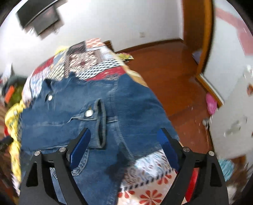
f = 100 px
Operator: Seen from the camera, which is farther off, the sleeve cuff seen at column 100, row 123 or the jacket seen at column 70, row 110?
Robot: The jacket
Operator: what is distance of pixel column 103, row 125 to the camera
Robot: 208 millimetres
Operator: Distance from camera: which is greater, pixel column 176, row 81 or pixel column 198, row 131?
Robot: Pixel column 176, row 81
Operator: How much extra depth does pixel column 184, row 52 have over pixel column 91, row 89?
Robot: 955 millimetres
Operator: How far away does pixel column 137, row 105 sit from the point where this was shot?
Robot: 232 millimetres
